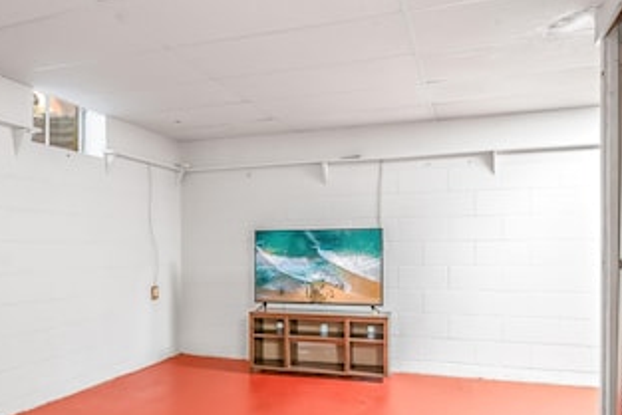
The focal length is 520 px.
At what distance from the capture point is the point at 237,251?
5622mm

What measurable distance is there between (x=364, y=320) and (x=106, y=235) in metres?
2.49

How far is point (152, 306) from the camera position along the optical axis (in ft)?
17.1

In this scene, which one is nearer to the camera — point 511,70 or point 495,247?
point 511,70

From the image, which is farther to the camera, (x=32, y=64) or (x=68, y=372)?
(x=68, y=372)

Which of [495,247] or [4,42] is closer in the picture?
[4,42]

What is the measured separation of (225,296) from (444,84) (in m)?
3.07

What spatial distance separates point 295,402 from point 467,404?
1.33 meters

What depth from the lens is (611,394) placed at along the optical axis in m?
2.66

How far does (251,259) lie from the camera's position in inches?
220

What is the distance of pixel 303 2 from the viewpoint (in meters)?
2.67

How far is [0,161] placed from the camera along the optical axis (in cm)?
354

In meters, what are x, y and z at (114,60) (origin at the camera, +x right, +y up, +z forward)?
(-1.26, 0.91, 3.30)

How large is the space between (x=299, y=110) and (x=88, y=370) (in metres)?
2.88

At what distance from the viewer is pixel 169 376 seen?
4.65 meters

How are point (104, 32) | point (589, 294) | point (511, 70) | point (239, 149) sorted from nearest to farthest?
point (104, 32) < point (511, 70) < point (589, 294) < point (239, 149)

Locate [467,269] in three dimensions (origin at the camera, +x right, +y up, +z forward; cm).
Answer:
(142, -60, 503)

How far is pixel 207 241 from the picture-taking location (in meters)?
5.72

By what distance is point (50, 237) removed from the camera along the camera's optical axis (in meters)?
3.93

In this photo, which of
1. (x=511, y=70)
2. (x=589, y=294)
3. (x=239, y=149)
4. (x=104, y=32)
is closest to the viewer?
(x=104, y=32)

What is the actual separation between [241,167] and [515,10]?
3312 mm

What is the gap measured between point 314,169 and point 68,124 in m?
2.40

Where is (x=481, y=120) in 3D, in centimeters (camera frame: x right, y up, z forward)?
(150, 75, 506)
